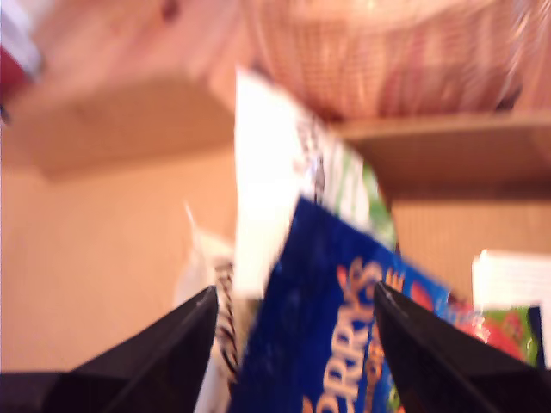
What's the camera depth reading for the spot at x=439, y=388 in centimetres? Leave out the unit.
8.8
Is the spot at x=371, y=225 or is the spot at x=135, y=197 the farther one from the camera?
spot at x=135, y=197
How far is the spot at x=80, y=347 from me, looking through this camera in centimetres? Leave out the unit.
23.5
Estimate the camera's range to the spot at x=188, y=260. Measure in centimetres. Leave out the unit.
23.3
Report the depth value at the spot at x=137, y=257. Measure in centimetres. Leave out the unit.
24.8
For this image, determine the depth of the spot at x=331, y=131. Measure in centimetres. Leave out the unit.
24.7
